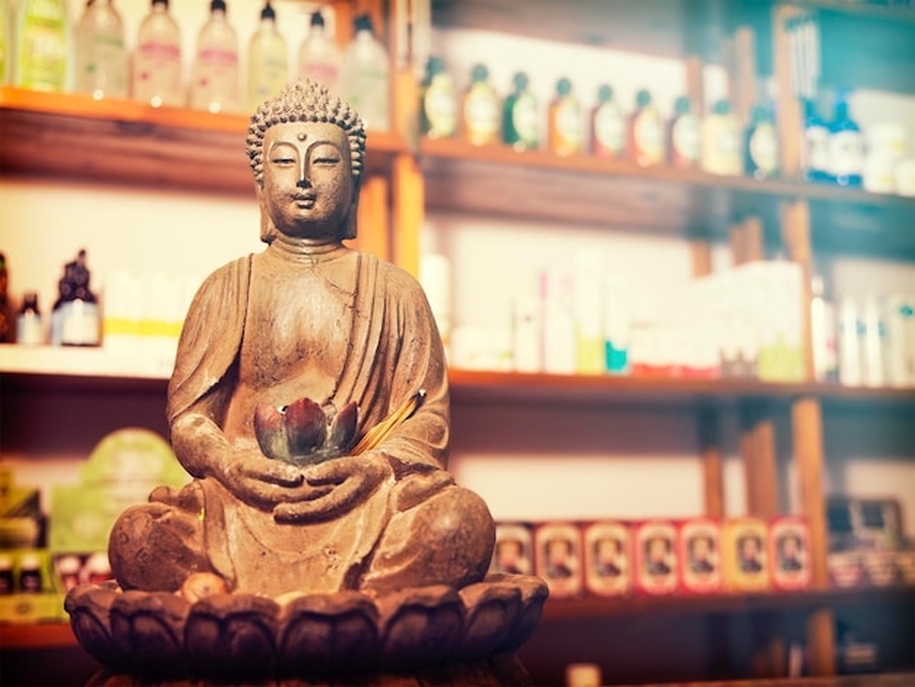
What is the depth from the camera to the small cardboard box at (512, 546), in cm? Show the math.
Opposite edges: (512, 523), (512, 573)
Actual size across the view ≈ 9.4 cm
Size in pixels = 573 - 523 = 50 px
Focal length ≈ 1060 px
Distance from the camera = focal length · actual size / size in pixels = 1060 · 9.4 / 50 = 199.3 cm
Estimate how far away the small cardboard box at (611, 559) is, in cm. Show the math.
Opposite edges: (608, 522), (608, 596)
Actual size across the view ≈ 14.4 cm
Size in pixels = 596 - 522 = 74 px
Distance from the camera = focal length · actual size / size in pixels = 1060 · 14.4 / 74 = 206.3 cm
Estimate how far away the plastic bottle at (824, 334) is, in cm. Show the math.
Opposite edges: (819, 275), (827, 382)
Actual size across the view ≈ 23.5 cm
Size in pixels = √((827 - 819)² + (382 - 275)²) = 107 px
Distance from the camera = focal length · actual size / size in pixels = 1060 · 23.5 / 107 = 232.8 cm
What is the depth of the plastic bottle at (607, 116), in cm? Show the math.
Opposite edges: (608, 85), (608, 158)
Actual size across the view ≈ 15.3 cm
Size in pixels = 158 - 85 = 73 px
Distance from the camera = focal length · actual size / size in pixels = 1060 · 15.3 / 73 = 222.2 cm
